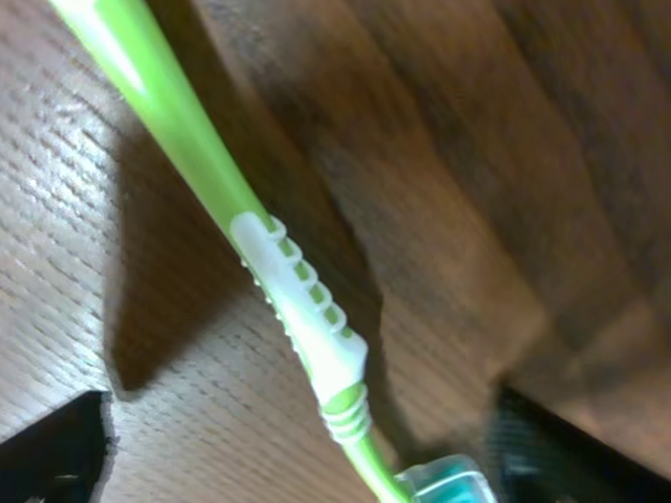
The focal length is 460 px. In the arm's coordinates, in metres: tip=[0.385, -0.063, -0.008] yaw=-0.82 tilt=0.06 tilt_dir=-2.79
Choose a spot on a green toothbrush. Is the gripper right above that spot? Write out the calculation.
Green toothbrush: pixel (111, 23)
Going straight down, the gripper lands at: (284, 399)
Offset right in the image ≈ -0.023 m
Offset up in the image ≈ 0.072 m
Image right, in the arm's axes = (cos(yaw), sin(yaw)) = (cos(-0.82), sin(-0.82)) = (0.682, -0.731)
Image up, in the arm's axes = (-sin(yaw), cos(yaw)) = (0.731, 0.682)
Move = offset right × image right + offset up × image up = -0.023 × (0.682, -0.731) + 0.072 × (0.731, 0.682) = (0.037, 0.066) m
Target = tip + move = (0.385, -0.063) + (0.037, 0.066) = (0.422, 0.003) m
Length of the move = √(0.037² + 0.066²) = 0.076 m
Lined up (within 0.02 m)? 0.076 ≥ 0.02, so no
